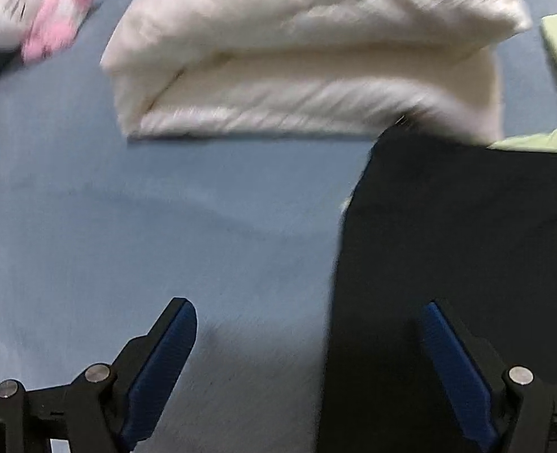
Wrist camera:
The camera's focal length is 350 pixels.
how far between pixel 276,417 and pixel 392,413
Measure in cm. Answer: 6.1 cm
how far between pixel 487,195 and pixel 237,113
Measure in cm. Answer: 17.1 cm
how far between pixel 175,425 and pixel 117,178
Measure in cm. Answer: 19.8 cm
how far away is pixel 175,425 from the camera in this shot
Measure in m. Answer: 0.169 m
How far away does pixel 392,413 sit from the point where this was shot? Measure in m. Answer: 0.142 m
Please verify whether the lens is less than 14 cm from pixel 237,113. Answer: no
